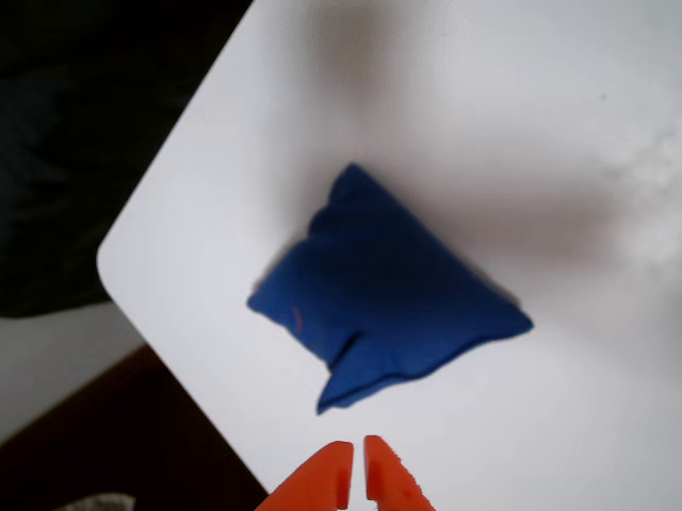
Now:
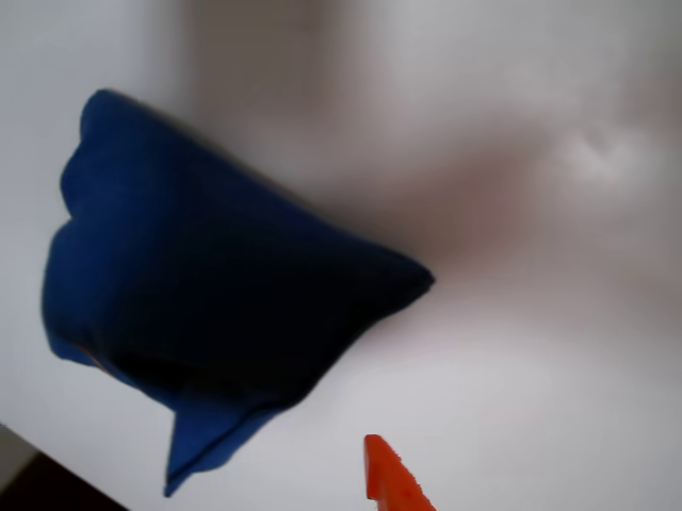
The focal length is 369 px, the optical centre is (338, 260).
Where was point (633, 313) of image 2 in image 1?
[656, 374]
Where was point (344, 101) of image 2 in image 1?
[509, 203]
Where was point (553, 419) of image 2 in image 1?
[584, 436]
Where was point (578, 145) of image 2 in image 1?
[645, 264]
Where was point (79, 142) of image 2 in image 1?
[328, 181]
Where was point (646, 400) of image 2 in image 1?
[651, 437]
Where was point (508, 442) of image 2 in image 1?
[547, 445]
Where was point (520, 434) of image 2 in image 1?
[557, 441]
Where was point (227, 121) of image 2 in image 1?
[430, 195]
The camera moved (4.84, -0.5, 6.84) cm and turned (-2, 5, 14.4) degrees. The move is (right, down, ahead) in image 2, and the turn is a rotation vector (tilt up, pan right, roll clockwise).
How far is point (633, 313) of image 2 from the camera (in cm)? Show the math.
Match in image 1: (656, 374)
Lens distortion: small
Corrected for the turn = (656, 374) rotated by (2, -5, -14.4) degrees = (617, 281)
Shift in y = 281 - 313 = -32 px
Pixels from centre = 281 - 260 = 21 px
Depth = (focal length × move down - pixels from centre × move ahead) / shift = (369 × (-0.5) - 21 × 6.84) / (-32) = (-184.5 - 143.64) / (-32) = -328.14 / (-32) = 10.3 cm
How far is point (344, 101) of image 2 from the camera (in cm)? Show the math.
Match in image 1: (509, 203)
Lens distortion: small
Corrected for the turn = (509, 203) rotated by (2, -5, -14.4) degrees = (452, 156)
Shift in x = 452 - 344 = 108 px
Pixels from centre = 452 - 338 = 114 px
Depth = (focal length × move right - pixels from centre × move ahead) / shift = (369 × 4.84 - 114 × 6.84) / 108 = (1785.96 - 779.76) / 108 = 1006.2 / 108 = 9.3 cm
